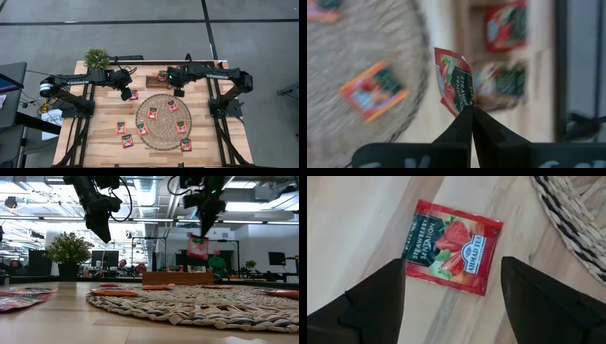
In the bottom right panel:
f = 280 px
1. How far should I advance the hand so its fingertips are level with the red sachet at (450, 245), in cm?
~12.4 cm
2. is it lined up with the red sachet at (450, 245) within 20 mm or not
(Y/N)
N
